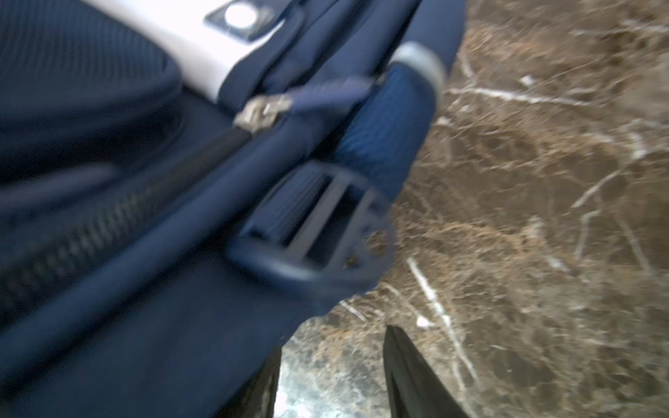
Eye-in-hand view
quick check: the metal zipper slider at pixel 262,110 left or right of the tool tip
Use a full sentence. The lateral correction needed for the metal zipper slider at pixel 262,110 is to the left.
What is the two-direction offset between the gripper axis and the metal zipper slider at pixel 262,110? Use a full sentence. In the gripper's own frame, pointing the fingers straight at the metal zipper slider at pixel 262,110 calls for a shift of 0.023 m to the left and 0.081 m up.
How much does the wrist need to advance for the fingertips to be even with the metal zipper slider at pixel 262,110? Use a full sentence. The approach depth from the fingertips to the metal zipper slider at pixel 262,110 is about 0.015 m.
